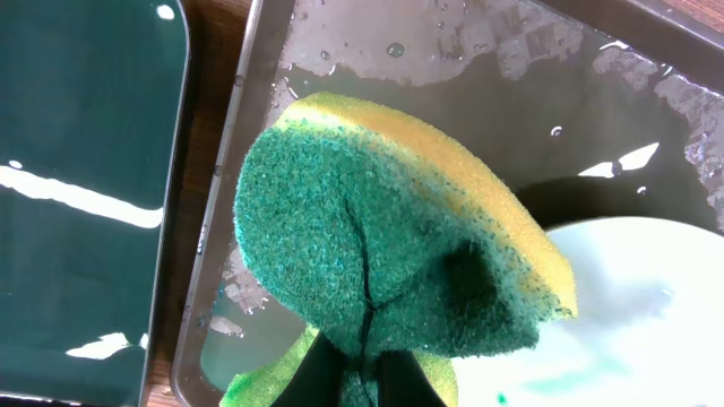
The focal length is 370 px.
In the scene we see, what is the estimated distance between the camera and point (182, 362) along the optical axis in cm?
21.9

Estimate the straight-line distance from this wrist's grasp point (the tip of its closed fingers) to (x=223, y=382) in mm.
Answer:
185

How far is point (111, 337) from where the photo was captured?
21.2cm

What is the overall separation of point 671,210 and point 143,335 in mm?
308

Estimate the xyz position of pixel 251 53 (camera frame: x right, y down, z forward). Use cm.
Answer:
(-4.3, -5.9, 14.3)

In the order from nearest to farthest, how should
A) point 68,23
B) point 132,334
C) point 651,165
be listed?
point 68,23
point 651,165
point 132,334

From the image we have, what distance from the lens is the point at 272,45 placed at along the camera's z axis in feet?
0.482

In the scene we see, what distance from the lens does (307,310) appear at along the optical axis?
7.5 cm

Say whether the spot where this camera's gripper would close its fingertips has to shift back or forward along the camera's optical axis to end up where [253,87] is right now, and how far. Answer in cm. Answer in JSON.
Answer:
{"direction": "forward", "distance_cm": 5.7}

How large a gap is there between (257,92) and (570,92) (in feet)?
0.459

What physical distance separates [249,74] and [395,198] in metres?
0.108

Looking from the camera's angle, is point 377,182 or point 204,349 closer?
point 377,182

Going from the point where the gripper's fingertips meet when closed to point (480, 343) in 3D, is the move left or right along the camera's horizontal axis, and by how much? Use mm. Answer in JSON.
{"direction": "right", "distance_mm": 23}

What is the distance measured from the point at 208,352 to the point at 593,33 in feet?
0.857

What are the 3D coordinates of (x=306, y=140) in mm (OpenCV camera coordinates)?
(-11, -12, 72)

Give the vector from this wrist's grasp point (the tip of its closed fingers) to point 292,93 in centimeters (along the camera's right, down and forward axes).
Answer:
(-2.9, -8.1, 6.3)

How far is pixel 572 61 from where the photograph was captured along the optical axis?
0.526 feet

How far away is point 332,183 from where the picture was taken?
0.231ft

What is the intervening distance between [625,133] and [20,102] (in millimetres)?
272

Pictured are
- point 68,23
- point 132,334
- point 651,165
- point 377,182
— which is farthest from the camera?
point 132,334

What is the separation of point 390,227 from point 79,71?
15.5cm

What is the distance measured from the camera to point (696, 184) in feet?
0.637

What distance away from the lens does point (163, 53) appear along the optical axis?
0.147 m

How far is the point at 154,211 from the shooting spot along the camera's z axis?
7.02 inches

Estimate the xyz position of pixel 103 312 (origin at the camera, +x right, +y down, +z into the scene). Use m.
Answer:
(-0.144, 0.061, 0.203)

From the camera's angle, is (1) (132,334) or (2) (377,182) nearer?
(2) (377,182)
